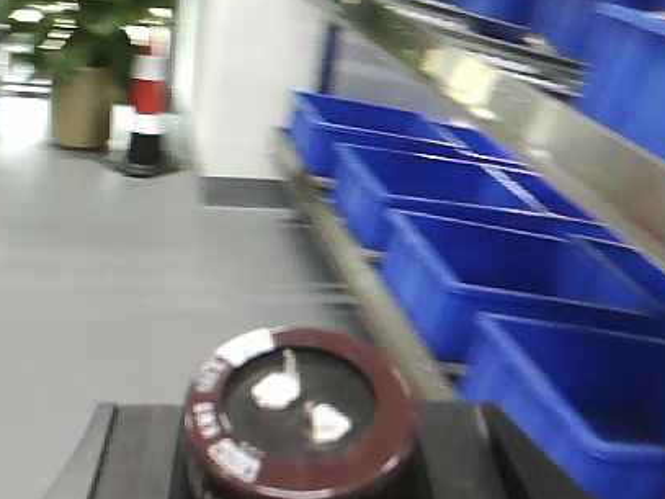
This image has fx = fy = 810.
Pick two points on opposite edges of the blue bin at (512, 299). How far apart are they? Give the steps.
Physical span ~ 50.5 cm
Opposite edges: (384, 279), (647, 321)
Span in pixels = sqrt((647 - 384)**2 + (321 - 279)**2) = 266 px
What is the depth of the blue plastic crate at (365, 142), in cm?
228.1
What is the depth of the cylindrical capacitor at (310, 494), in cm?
10.6
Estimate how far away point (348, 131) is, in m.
2.13
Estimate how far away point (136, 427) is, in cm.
11.6
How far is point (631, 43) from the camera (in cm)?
100.5
